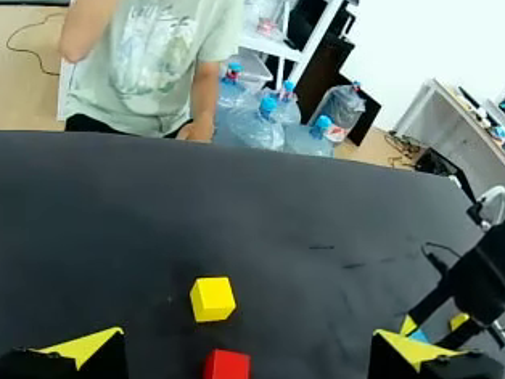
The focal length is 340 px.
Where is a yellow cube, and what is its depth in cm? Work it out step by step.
Location: (211, 296)
Opposite edges: (192, 301), (234, 297)
Apparent size = √((234 - 192)² + (301 - 297)²) = 42 px
Real size ≈ 3.7 cm
Depth = focal length · real size / apparent size = 340 · 3.7 / 42 = 30.0 cm
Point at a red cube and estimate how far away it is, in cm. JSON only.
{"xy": [225, 373], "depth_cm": 24.4}
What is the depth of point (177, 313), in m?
0.293
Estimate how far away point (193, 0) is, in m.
0.589
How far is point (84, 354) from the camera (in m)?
0.079
